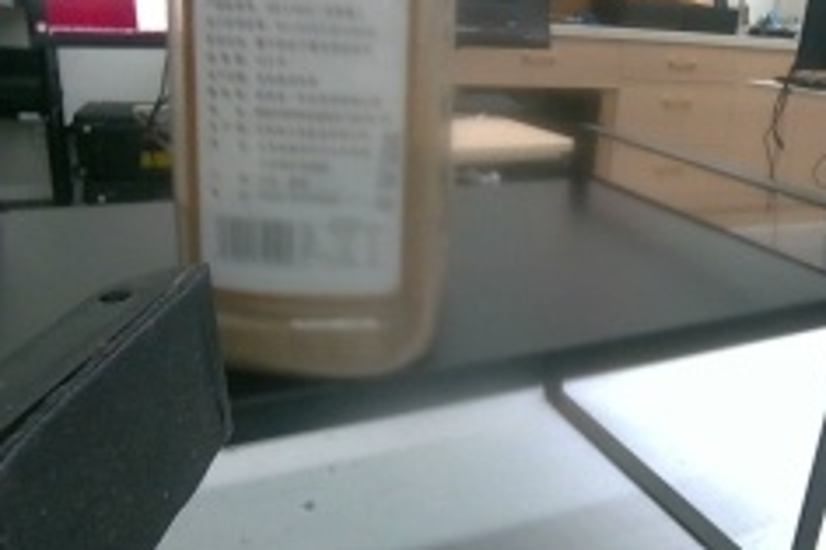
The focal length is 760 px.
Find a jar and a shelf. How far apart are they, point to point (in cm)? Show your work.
Jar: at (306, 78), depth ≈ 18.2 cm
Shelf: at (614, 271), depth ≈ 30.5 cm
Gap across the image ≈ 10.4 cm
Depth gap = 30.5 - 18.2 = 12.3 cm
Straight-line distance = sqrt(gap across the image^2 + depth gap^2) = sqrt(10.4^2 + 12.3^2) = 16.1 cm
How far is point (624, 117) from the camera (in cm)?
301.1
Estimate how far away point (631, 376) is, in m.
0.54
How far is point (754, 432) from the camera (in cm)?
48.3
